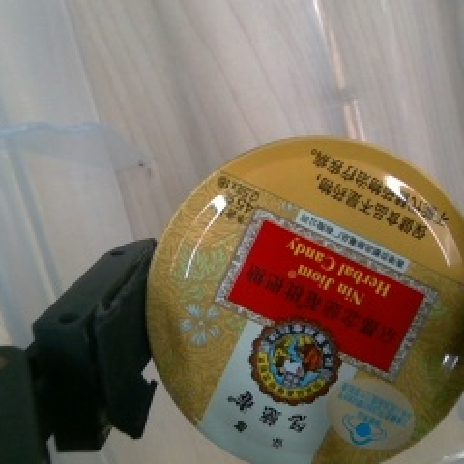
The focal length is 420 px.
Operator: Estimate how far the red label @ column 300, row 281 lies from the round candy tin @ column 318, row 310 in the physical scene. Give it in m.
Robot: About 0.007 metres.
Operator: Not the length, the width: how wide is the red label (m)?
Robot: About 0.014 metres.
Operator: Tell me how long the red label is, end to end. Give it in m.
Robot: About 0.034 metres.
